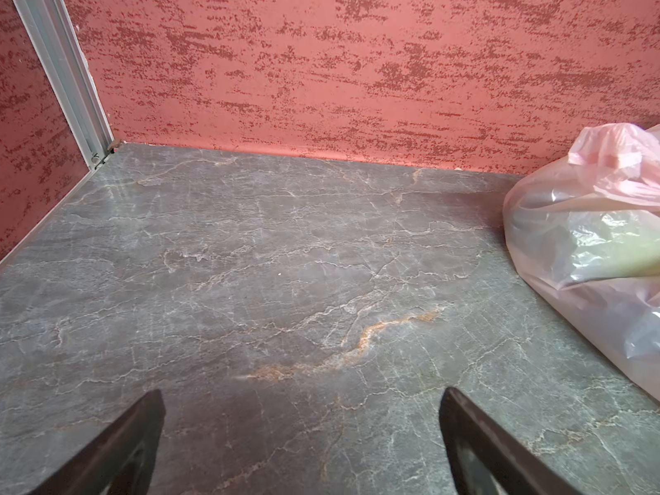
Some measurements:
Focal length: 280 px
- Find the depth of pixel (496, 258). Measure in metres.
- Pixel (496, 258) sits about 0.320m away.
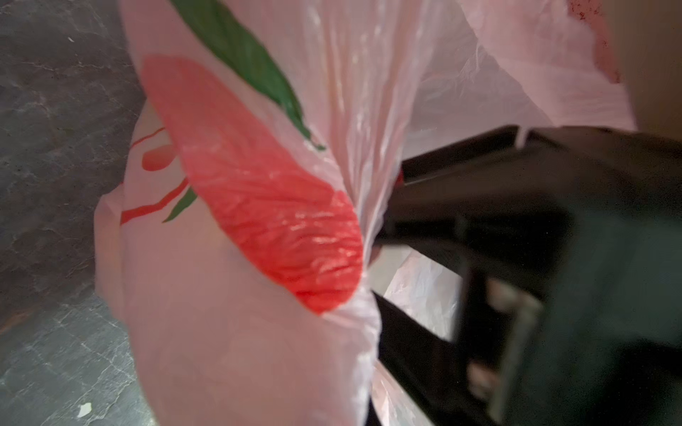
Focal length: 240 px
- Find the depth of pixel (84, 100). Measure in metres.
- Pixel (84, 100) sits about 0.187m away.
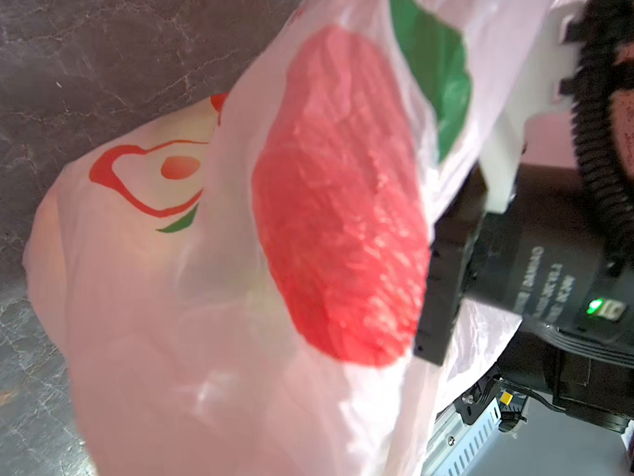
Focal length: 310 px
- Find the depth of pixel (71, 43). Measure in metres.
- Pixel (71, 43) sits about 0.205m away.
